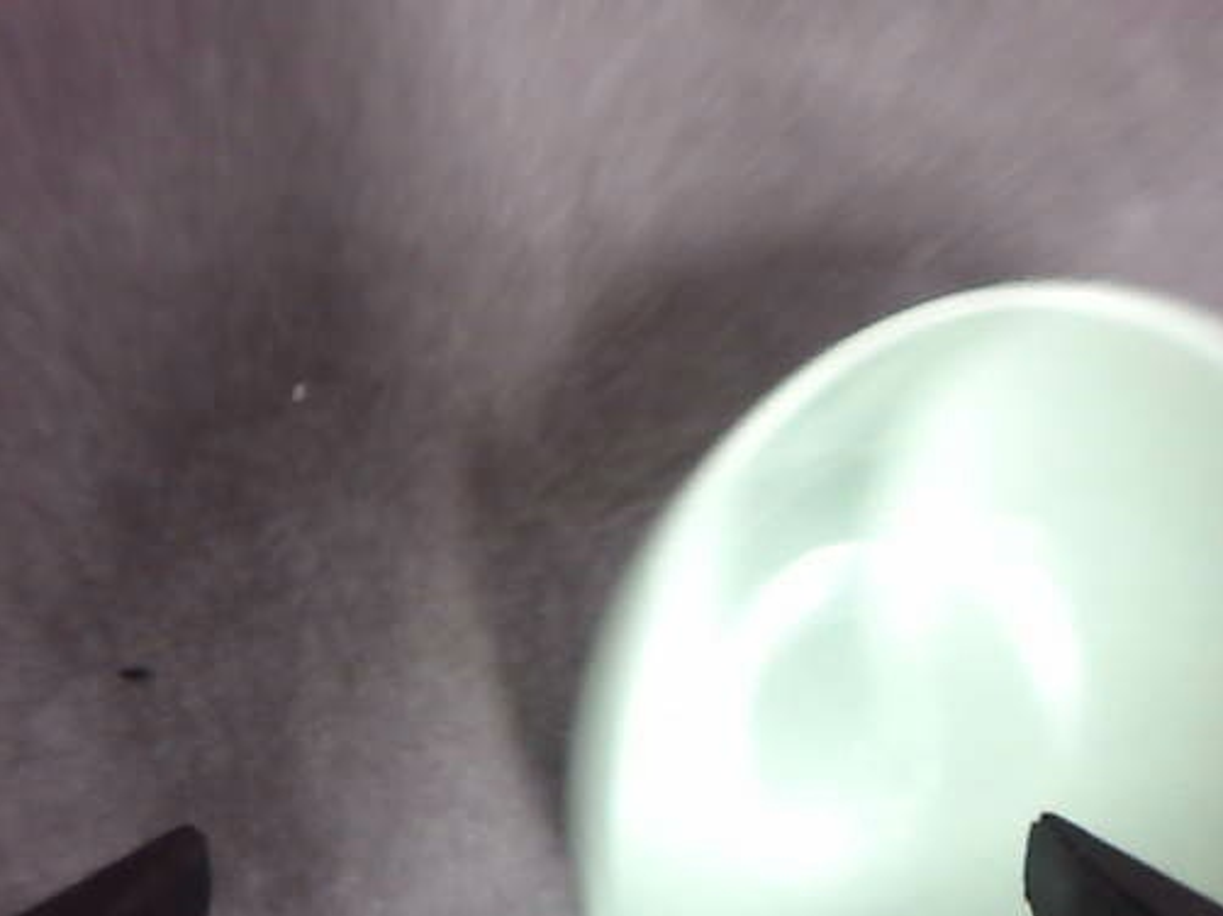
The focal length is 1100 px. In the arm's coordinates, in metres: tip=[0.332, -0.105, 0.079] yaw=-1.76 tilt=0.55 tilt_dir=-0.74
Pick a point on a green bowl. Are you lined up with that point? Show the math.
Green bowl: pixel (1034, 554)
Where the gripper would land: (520, 805)
Gap right in the picture: about 0.090 m
Gap up in the picture: about 0.042 m
Picture right, in the arm's axes = (cos(yaw), sin(yaw)) = (cos(-1.76), sin(-1.76)) = (-0.188, -0.982)
Picture up, in the arm's axes = (-sin(yaw), cos(yaw)) = (0.982, -0.188)
Move = gap right * picture right + gap up * picture up = 0.090 * (-0.188, -0.982) + 0.042 * (0.982, -0.188) = (0.024, -0.096) m
Target = tip + move = (0.332, -0.105) + (0.024, -0.096) = (0.356, -0.201) m
Length of the move = sqrt(0.024^2 + (-0.096)^2) = 0.099 m
Lined up (within 0.02 m)? 0.099 >= 0.02, so no
